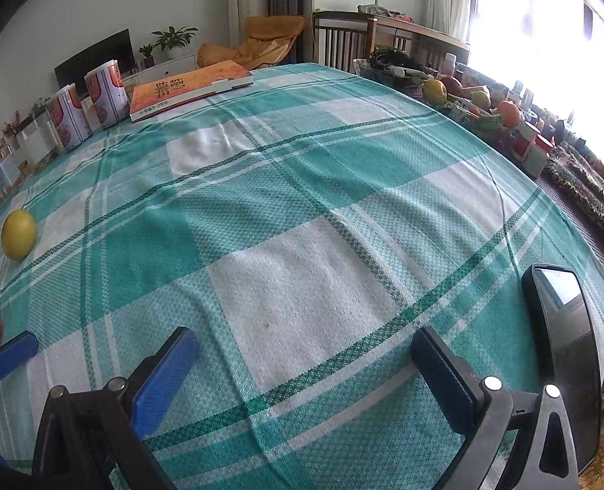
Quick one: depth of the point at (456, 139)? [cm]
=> Maybe 24.0 cm.
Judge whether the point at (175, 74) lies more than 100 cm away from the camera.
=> yes
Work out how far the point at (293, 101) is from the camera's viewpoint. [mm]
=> Somewhere near 285 mm.
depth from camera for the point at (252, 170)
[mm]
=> 189 mm, roughly.
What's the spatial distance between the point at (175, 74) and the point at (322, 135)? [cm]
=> approx 257.9 cm
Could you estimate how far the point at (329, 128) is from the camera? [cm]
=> 23.3 cm or so.
